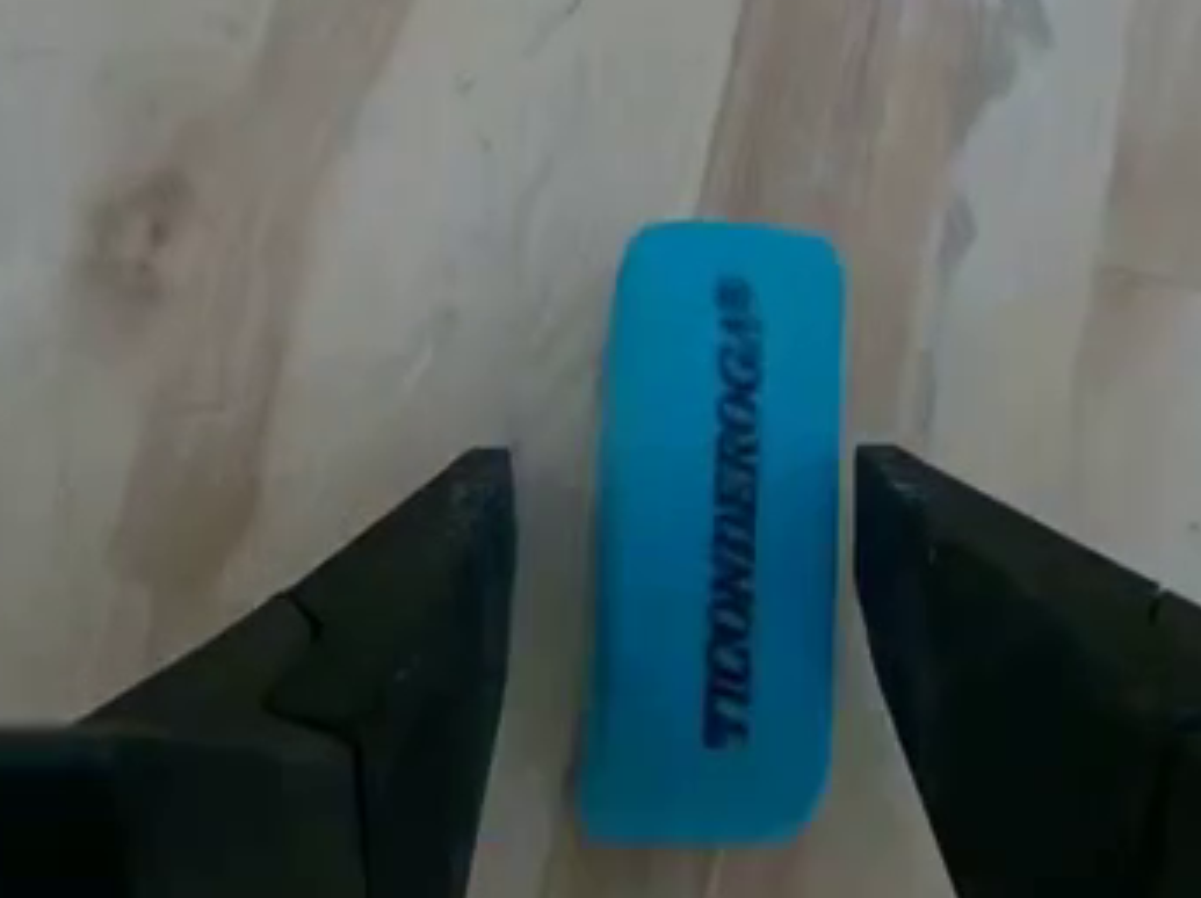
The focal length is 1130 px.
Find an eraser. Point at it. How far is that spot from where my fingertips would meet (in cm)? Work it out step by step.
Where the fingertips would meet: pixel (674, 489), depth ~ 11.0 cm
Eraser: pixel (725, 328), depth ~ 10.6 cm
Forward = object depth - fingertip depth = 10.6 - 11.0 = -0.4 cm
Right of the fingertips ~ 0.5 cm
Down from the fingertips ~ -1.6 cm
Straight-line distance = sqrt(forward**2 + right**2 + down**2) = sqrt((-0.4)**2 + 0.5**2 + (-1.6)**2) = 1.7 cm
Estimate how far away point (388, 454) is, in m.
0.119
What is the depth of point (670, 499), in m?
0.103
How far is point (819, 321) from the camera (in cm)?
10.8
